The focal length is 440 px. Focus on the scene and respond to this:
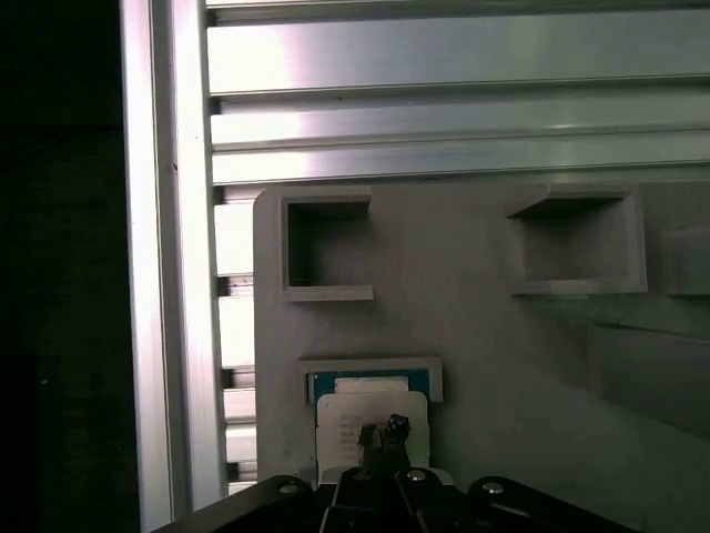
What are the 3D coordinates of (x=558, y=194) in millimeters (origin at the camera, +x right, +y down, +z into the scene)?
(70, -27, 150)

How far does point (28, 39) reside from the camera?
1.02 meters

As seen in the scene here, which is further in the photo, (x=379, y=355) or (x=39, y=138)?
(x=39, y=138)

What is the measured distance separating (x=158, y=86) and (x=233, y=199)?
0.197ft

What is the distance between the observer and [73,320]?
39.59 inches

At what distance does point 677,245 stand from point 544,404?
8.7 cm

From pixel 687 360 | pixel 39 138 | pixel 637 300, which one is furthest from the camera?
pixel 39 138

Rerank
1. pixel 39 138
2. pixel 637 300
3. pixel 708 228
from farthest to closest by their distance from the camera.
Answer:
1. pixel 39 138
2. pixel 637 300
3. pixel 708 228

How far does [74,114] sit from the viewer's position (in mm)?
1019

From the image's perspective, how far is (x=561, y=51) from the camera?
19.7cm

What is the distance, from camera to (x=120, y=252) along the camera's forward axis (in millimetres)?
1012

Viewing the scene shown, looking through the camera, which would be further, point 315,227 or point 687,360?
point 315,227

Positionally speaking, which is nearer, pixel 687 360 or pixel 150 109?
pixel 687 360

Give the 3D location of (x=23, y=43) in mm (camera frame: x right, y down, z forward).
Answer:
(-773, -535, 1020)

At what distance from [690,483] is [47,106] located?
129.1 cm

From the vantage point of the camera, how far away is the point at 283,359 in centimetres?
18.4

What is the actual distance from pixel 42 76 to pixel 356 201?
121.6 cm

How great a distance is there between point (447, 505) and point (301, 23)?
19.6cm

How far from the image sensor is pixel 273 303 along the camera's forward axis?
18.5cm

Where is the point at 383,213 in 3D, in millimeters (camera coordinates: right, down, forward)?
(13, -25, 188)

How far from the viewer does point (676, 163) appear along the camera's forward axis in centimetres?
19.8

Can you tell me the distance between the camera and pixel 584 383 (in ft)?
0.61
